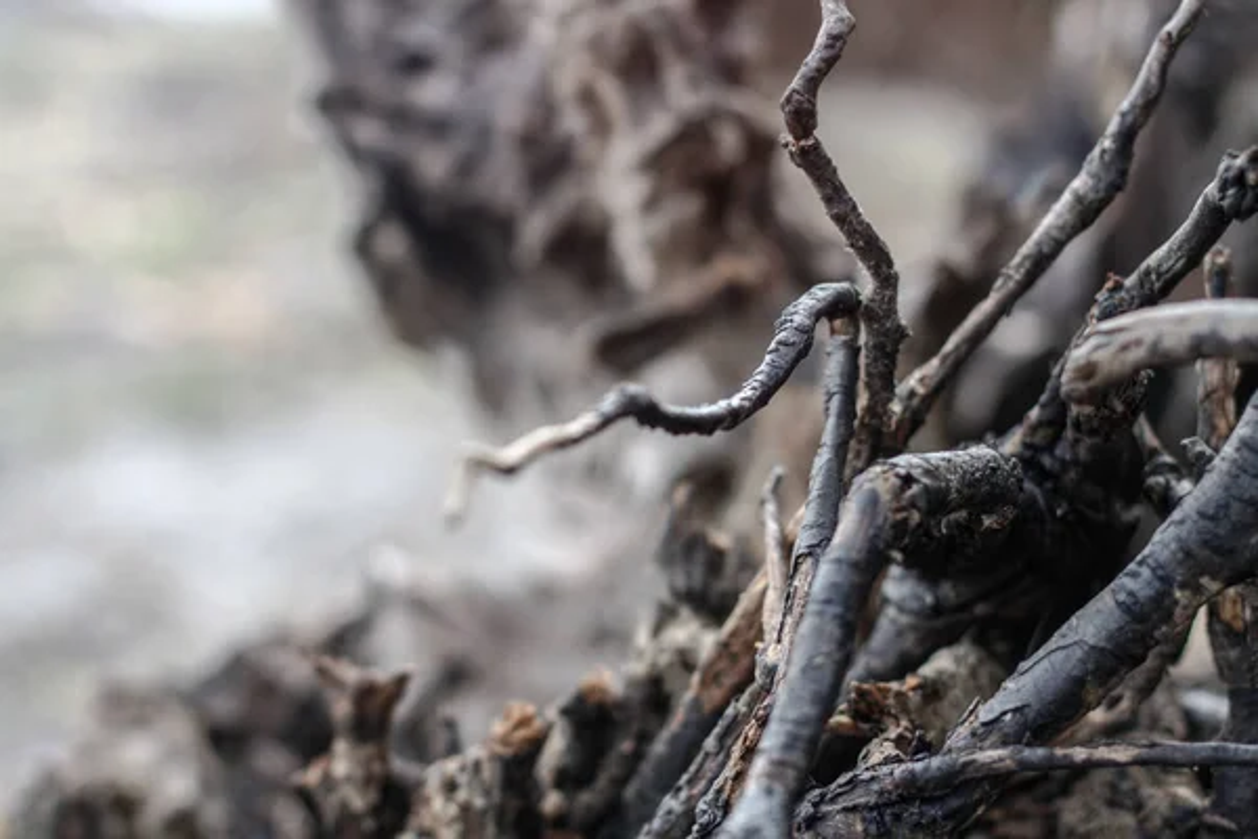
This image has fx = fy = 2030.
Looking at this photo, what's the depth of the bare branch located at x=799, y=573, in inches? Approximately 19.6 in.
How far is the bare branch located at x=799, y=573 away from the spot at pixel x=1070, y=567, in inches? They're about 4.8 in apart.
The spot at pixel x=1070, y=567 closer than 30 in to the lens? Yep
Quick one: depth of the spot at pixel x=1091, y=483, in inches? Close to 22.6 in.
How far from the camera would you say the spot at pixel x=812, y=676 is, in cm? About 44.3 cm from the camera.
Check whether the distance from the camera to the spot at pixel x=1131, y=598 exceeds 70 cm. Nope
